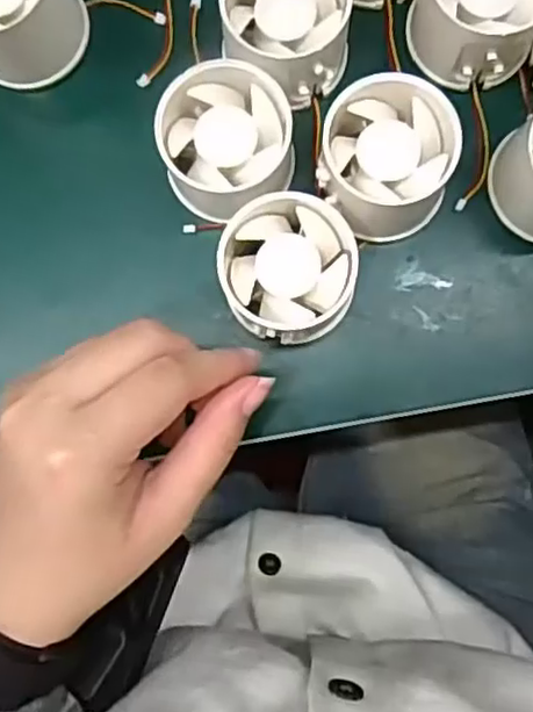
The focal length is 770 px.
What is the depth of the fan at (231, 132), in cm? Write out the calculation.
Opposite edges: (223, 58), (223, 225)
Actual size: about 6.8 cm
Size in the image = 225 - 58 = 167 px
Distance from the camera = focal length * actual size / size in the image = 770 * 6.8 / 167 = 31.4 cm
